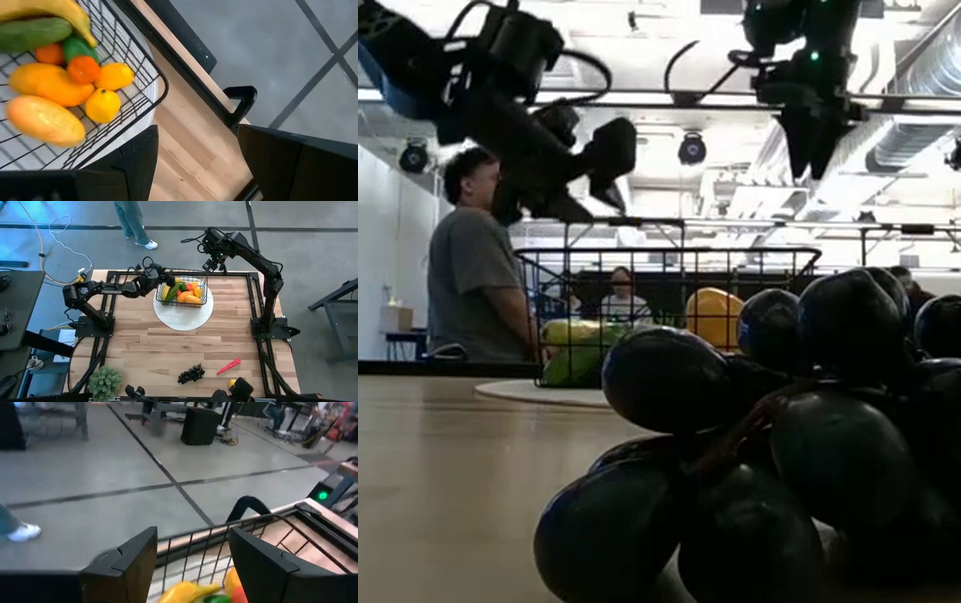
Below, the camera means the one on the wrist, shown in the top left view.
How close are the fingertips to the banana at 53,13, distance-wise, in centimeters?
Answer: Looks like 29.3 cm.
